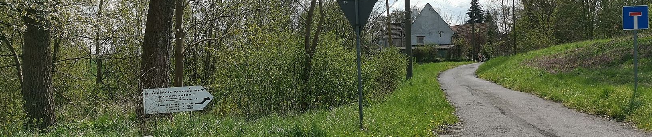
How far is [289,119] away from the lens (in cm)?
817

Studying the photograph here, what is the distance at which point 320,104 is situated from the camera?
12.7m

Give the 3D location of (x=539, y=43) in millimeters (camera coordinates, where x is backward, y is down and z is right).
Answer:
(-40369, -2028, 17533)

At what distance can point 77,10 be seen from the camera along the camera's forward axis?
38.5ft

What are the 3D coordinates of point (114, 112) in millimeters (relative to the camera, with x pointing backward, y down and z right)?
(-8881, 801, -3865)

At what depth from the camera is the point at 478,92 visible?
619 inches

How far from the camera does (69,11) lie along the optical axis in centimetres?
1118

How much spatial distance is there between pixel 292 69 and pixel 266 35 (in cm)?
273

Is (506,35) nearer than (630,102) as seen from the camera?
No

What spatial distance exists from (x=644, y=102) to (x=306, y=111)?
6669 millimetres

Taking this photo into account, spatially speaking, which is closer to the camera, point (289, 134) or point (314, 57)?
point (289, 134)

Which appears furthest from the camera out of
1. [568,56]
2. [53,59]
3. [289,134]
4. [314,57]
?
[568,56]

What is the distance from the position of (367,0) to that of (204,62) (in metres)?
10.5

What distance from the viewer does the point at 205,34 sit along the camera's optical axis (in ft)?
53.3

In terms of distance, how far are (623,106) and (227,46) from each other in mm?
10637

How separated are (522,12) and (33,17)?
4242 cm

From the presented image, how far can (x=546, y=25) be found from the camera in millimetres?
41224

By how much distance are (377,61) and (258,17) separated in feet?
14.6

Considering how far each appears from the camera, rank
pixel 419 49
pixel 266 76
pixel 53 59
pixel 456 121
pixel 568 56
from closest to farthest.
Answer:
pixel 456 121, pixel 266 76, pixel 53 59, pixel 568 56, pixel 419 49

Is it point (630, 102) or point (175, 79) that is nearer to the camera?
point (630, 102)

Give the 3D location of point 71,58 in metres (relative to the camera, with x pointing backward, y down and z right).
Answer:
(-16.34, -0.34, -8.53)

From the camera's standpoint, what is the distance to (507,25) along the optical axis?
51730 millimetres

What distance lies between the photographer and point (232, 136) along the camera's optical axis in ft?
22.4
